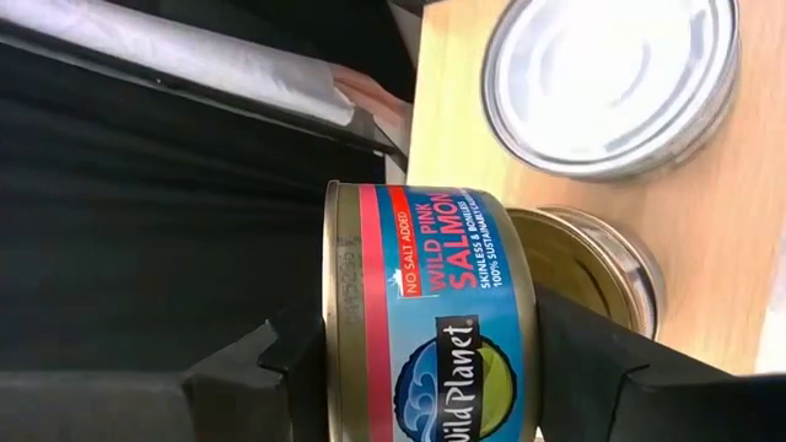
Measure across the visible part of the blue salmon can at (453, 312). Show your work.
Actual size ≈ 4.3 cm
Edge pixels: (323, 312), (534, 312)
Size in the image = 534 - 323 = 211 px
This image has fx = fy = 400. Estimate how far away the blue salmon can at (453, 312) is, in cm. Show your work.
Distance = focal length · actual size / size in the image = 400 · 4.3 / 211 = 8.2 cm
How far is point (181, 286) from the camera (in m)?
1.00
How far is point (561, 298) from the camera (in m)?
0.09
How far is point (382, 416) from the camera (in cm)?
7.4
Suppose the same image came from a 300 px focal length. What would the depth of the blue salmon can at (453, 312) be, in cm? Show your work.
Distance = focal length · actual size / size in the image = 300 · 4.3 / 211 = 6.1 cm
